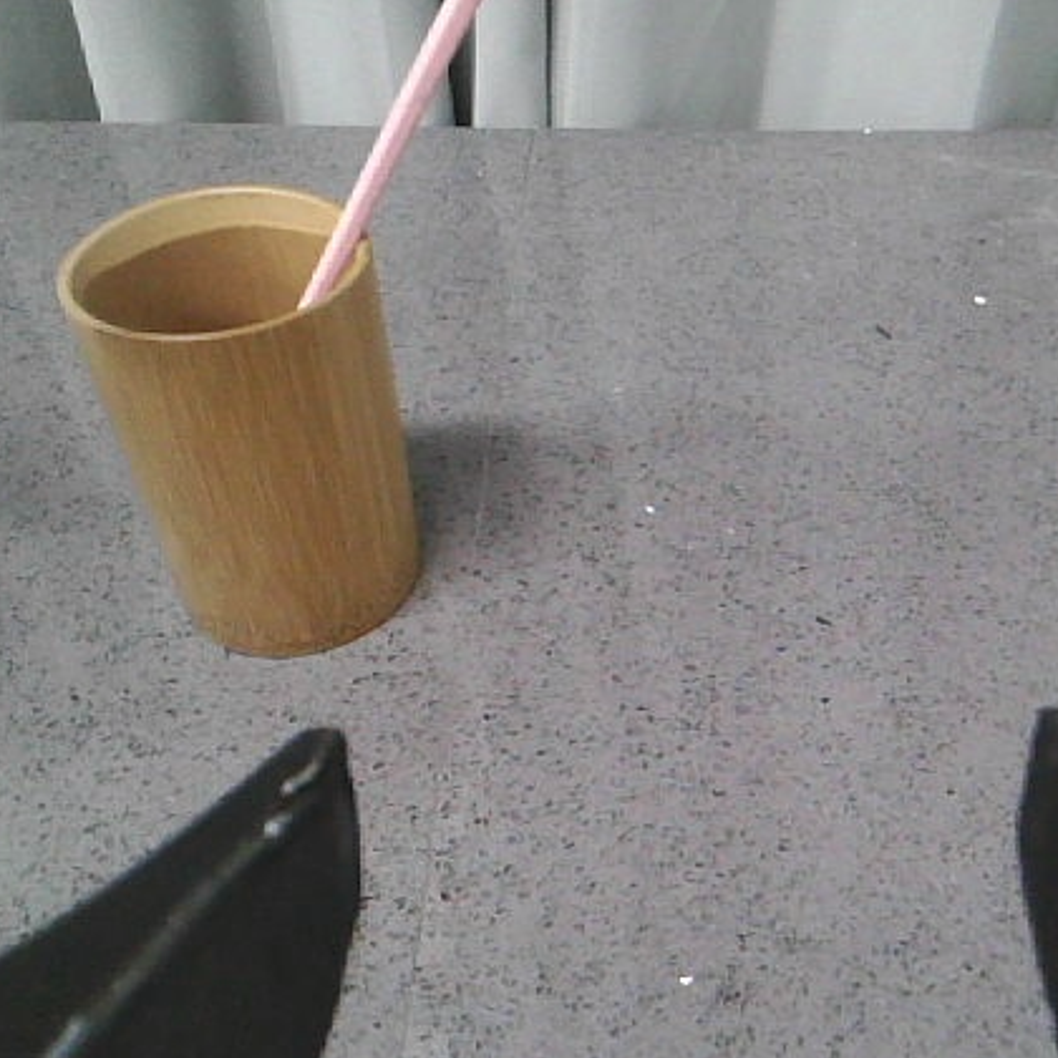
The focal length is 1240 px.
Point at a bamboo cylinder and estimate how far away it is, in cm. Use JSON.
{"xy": [250, 406], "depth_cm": 33.3}
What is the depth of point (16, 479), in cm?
46.8
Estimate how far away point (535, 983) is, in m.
0.329
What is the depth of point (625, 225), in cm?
61.2
